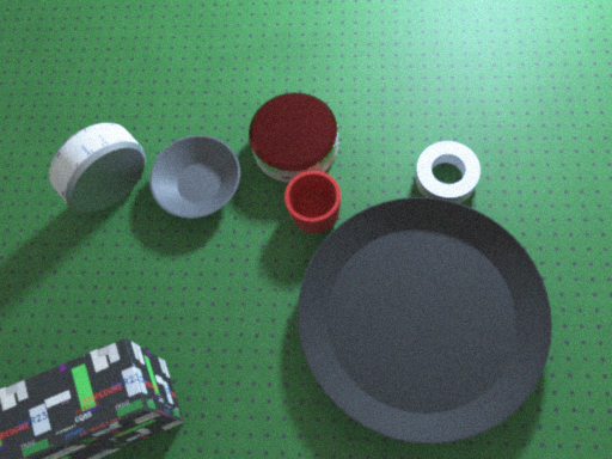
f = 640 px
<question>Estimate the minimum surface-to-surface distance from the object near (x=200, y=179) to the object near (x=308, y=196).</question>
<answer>0.05 metres</answer>
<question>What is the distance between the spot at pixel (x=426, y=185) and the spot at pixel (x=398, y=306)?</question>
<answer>0.11 metres</answer>
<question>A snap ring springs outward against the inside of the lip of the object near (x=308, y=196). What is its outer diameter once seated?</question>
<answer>0.04 metres</answer>
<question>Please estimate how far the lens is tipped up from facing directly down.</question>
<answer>21 degrees</answer>
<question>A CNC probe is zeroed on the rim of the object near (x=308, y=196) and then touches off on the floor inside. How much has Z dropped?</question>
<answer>0.03 metres</answer>
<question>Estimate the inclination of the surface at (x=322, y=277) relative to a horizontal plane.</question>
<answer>37 degrees</answer>
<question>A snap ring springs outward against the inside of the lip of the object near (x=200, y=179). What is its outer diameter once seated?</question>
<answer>0.08 metres</answer>
